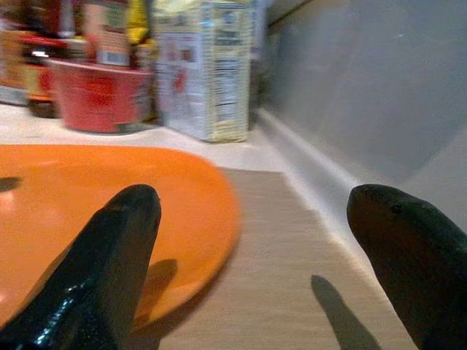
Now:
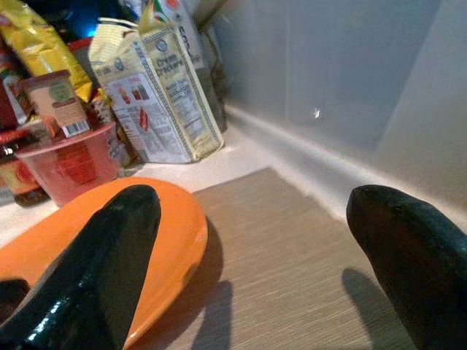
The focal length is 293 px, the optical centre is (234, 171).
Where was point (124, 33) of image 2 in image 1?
out of view
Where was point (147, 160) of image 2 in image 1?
[166, 124]
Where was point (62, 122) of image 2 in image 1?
[103, 47]
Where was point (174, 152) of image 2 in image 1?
[195, 125]
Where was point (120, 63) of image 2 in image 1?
[182, 18]
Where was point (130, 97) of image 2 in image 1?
[177, 55]
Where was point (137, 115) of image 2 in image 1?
[176, 75]
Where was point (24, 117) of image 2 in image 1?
[71, 32]
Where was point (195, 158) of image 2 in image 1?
[213, 139]
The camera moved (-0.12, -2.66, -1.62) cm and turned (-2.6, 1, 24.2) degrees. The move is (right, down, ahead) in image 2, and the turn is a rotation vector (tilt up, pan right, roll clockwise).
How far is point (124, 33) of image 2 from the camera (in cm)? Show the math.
Match in image 1: out of view, so can't triangulate
Estimated depth ≈ 42.9 cm
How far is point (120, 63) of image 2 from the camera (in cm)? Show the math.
Match in image 1: (182, 18)
Lens distortion: small
With the camera's turn undone = (182, 18) rotated by (2.6, -1, -24.2) degrees = (113, 37)
Disparity in y = 37 - 63 = -26 px
Pixels from centre = 37 - 171 = -134 px
Depth = (focal length × move down - pixels from centre × move ahead) / disparity = (293 × (-2.66) - (-134) × (-1.62)) / (-26) = (-779.38 - 217.08) / (-26) = -996.46 / (-26) = 38.3 cm
